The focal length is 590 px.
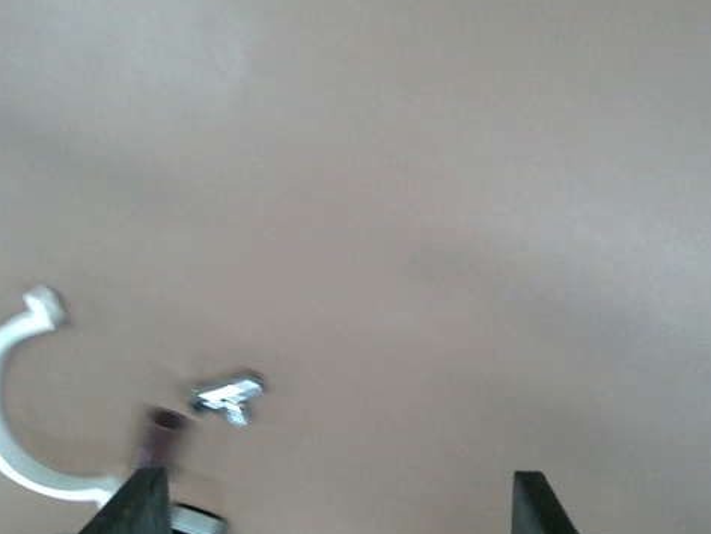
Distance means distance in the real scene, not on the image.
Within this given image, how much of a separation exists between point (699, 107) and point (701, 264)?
0.422ft

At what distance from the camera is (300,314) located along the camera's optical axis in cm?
48.9

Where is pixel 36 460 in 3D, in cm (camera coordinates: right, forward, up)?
(-27.9, 51.4, -17.0)

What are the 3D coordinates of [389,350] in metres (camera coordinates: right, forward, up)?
(0.029, 0.495, -0.071)

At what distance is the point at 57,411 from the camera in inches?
19.88

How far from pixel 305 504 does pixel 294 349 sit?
14.8 cm

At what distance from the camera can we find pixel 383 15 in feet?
1.457

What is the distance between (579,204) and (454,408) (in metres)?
0.202

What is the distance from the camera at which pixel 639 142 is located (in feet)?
1.515

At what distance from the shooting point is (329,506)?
1.716 ft

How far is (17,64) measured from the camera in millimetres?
451

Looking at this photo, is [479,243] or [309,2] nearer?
[309,2]

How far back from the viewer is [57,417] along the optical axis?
1.660ft

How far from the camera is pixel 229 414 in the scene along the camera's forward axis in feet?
1.610

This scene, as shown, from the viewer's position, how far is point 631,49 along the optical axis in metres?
0.448

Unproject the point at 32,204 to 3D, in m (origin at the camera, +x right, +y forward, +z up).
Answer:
(-0.256, 0.471, 0.049)

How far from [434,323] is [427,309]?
0.014 metres

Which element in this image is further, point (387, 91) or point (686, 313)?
point (686, 313)

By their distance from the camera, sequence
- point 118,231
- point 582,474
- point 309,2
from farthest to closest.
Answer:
point 582,474, point 118,231, point 309,2

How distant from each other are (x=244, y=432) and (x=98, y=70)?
314 millimetres

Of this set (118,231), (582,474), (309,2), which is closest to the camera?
(309,2)

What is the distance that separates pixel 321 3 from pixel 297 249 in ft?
0.616

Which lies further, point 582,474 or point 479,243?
point 582,474
